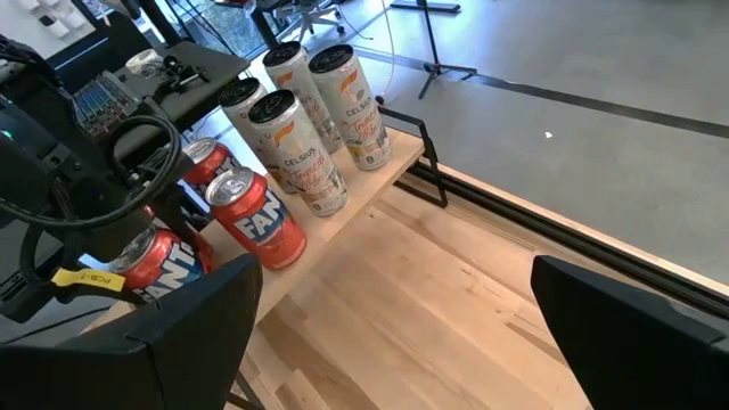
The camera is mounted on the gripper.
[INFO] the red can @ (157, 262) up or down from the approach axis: down
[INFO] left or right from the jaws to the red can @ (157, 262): left
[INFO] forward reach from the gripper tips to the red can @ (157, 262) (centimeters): 20.3
